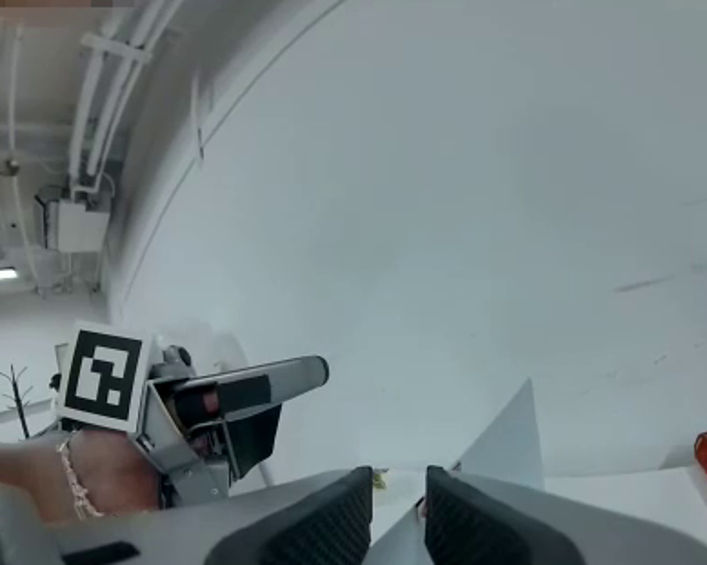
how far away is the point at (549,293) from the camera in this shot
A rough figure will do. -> 16 in
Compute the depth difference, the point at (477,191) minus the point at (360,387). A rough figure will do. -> -6 in
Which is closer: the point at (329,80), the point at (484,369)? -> The point at (484,369)
